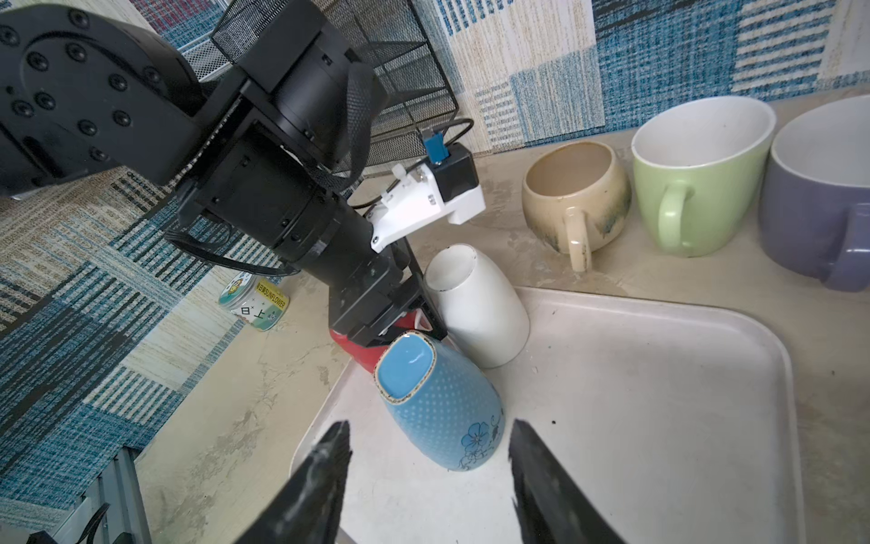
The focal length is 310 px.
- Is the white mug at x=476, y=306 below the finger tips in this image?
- No
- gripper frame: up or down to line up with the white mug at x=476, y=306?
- Down
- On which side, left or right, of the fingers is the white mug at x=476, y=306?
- Right
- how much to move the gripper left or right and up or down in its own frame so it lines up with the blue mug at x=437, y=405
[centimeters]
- 0.4 cm right / 9.2 cm down
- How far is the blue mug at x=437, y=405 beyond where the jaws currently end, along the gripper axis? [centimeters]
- Approximately 9.4 cm
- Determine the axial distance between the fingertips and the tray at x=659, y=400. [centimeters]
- Approximately 10.0 cm
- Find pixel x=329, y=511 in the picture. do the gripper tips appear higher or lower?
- Higher
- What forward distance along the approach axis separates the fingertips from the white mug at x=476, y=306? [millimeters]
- Approximately 162 mm
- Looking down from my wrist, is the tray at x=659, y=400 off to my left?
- No
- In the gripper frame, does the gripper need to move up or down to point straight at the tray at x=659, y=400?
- Down
